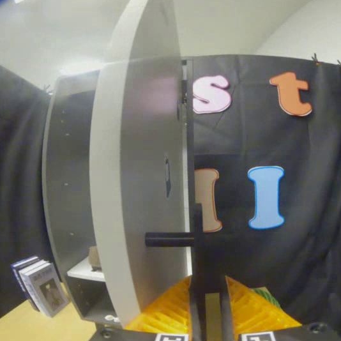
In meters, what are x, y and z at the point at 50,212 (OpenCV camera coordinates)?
(-0.318, 0.110, 0.472)

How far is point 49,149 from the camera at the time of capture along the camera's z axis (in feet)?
1.57

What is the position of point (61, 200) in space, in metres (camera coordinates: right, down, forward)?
(-0.311, 0.085, 0.524)

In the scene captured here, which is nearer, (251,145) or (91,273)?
(91,273)

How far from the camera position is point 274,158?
809 millimetres

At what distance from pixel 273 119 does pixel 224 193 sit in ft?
1.44

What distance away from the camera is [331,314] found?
577 millimetres

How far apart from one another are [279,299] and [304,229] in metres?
0.47

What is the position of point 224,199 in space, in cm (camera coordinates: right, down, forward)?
(22.5, 14.0, 85.8)

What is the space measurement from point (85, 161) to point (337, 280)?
125.4cm

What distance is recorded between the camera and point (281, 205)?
79.2 cm

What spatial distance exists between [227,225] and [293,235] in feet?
1.02

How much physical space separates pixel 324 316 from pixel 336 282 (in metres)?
0.29

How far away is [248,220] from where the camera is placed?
2.715 ft

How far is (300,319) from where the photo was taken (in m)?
0.73

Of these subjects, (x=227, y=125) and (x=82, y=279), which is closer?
(x=82, y=279)

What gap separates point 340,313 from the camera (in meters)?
0.51

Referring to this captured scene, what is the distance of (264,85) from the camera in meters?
0.83

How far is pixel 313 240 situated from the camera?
736mm

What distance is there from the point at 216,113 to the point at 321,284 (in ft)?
3.71

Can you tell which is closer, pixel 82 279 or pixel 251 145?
pixel 82 279
